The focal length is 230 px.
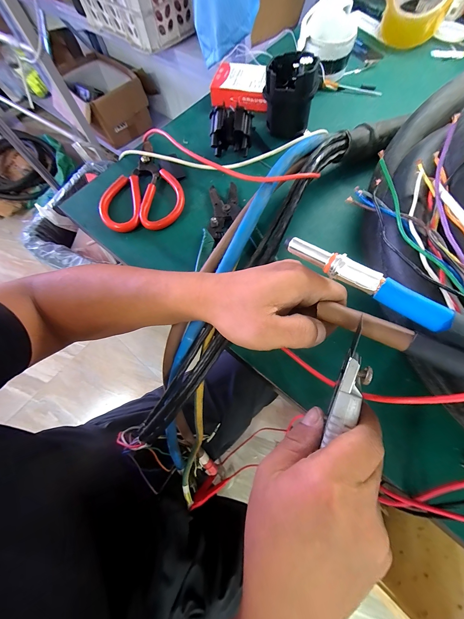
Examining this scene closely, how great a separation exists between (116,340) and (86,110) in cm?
145.9

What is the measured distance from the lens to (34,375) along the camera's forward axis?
3.749 feet

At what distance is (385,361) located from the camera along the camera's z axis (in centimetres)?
23.4

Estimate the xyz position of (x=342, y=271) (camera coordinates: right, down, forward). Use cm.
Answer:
(7.6, -2.6, 15.9)

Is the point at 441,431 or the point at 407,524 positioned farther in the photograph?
the point at 407,524

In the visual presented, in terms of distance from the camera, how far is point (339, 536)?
0.394 ft

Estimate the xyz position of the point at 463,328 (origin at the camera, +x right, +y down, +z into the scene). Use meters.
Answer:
(0.133, 0.011, 0.134)

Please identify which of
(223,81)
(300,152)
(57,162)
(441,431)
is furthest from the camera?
(57,162)

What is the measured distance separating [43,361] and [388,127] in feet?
5.03

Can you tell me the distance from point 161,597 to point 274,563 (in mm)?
337

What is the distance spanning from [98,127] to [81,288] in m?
1.85

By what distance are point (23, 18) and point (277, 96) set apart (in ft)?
5.93

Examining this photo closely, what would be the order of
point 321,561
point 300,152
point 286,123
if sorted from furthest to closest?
1. point 286,123
2. point 300,152
3. point 321,561

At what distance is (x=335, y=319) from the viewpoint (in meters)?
0.17

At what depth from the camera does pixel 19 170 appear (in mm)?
1709

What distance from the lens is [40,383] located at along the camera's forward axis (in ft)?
3.71

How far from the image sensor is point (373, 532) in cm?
12.5

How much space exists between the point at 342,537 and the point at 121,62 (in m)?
2.49

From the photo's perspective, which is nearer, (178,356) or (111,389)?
(178,356)

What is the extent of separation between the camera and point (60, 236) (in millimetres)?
848

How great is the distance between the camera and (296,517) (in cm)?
12.6

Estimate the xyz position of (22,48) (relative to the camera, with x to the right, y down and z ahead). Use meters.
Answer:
(-1.007, -1.251, 1.115)

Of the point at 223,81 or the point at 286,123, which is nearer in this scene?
the point at 286,123
